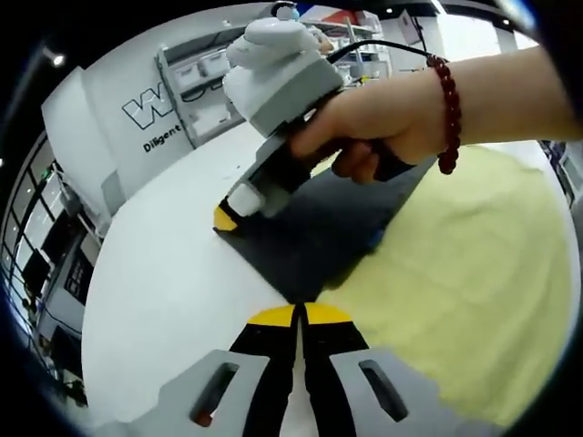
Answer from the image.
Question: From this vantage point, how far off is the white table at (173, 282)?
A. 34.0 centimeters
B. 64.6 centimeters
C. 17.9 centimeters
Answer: C

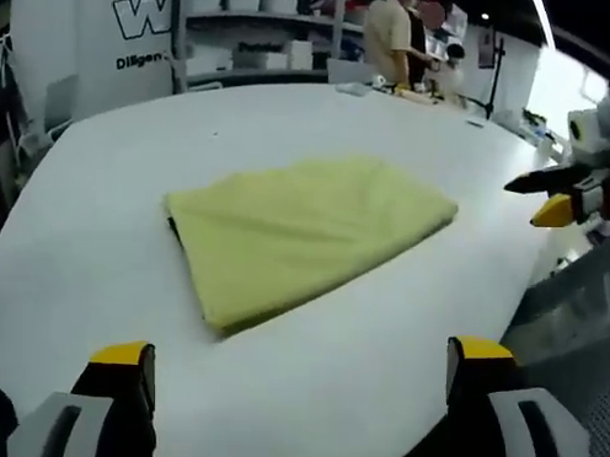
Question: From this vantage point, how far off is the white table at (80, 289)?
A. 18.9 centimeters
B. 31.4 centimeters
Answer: A

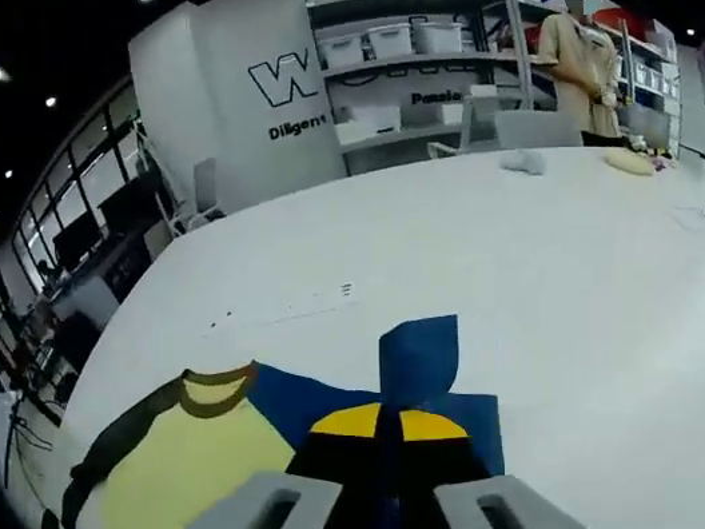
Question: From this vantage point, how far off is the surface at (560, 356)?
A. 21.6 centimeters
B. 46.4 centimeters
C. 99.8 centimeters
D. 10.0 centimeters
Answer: A

